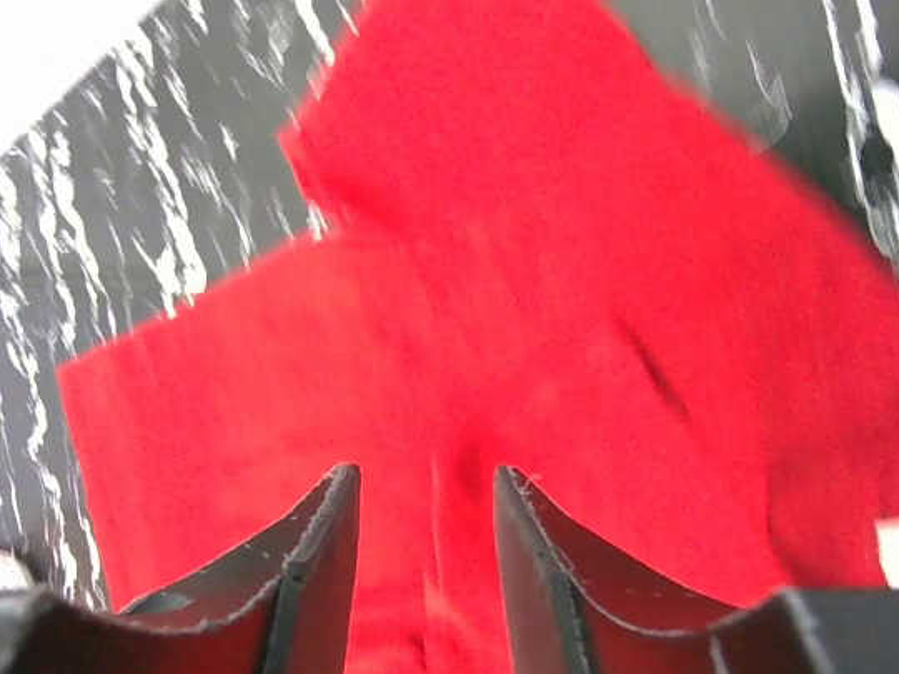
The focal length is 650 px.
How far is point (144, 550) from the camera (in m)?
0.565
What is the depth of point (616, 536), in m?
0.317
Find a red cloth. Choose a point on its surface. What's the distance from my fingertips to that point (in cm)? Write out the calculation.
Where the fingertips would meet: pixel (425, 478), depth ≈ 14.9 cm
Red cloth: pixel (568, 285), depth ≈ 32.4 cm
Ahead = object depth − fingertip depth = 32.4 − 14.9 = 17.5 cm
Right of the fingertips ≈ 6.9 cm
Down from the fingertips ≈ -7.3 cm
Straight-line distance = √(ahead² + right² + down²) = √(17.5² + 6.9² + (-7.3)²) = 20.2 cm
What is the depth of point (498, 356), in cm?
35.0
